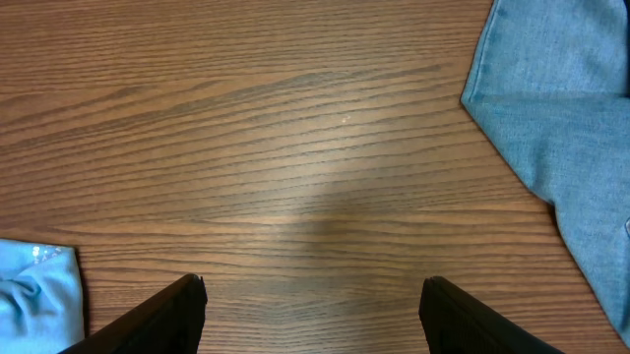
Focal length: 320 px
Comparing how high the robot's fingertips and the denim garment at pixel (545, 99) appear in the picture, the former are lower.
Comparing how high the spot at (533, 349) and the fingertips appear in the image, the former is lower.
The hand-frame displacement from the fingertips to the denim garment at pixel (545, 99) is 185 mm right, 22 mm up and 184 mm forward.
